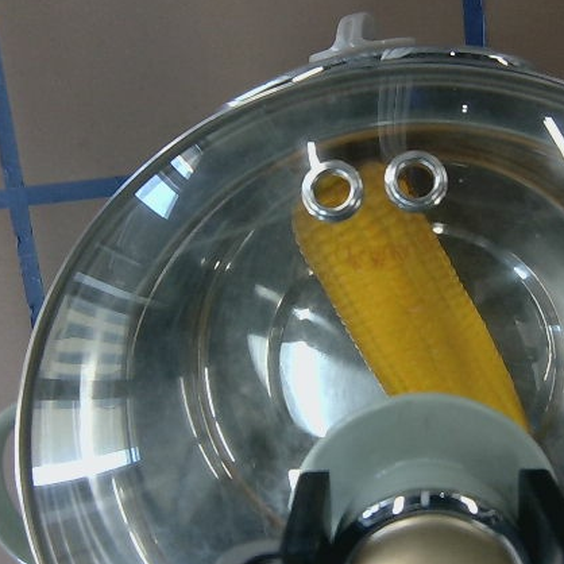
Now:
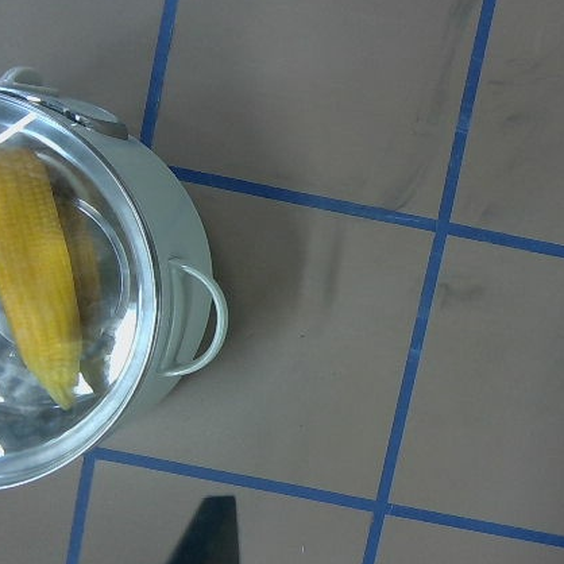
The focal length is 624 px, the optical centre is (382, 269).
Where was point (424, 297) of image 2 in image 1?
out of view
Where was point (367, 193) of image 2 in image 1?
out of view
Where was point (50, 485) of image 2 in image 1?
out of view
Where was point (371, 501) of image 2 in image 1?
out of view
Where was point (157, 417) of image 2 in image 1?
out of view
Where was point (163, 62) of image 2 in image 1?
out of view
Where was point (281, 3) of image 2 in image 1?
out of view
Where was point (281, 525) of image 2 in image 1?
out of view
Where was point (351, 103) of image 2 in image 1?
out of view
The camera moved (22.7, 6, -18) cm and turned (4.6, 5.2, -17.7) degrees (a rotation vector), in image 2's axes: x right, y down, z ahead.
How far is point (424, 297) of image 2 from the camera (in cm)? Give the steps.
In image 1: out of view, so can't triangulate
Depth by eye ≈ 50.7 cm
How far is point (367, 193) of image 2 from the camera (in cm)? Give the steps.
In image 1: out of view, so can't triangulate
Depth by eye ≈ 50.0 cm
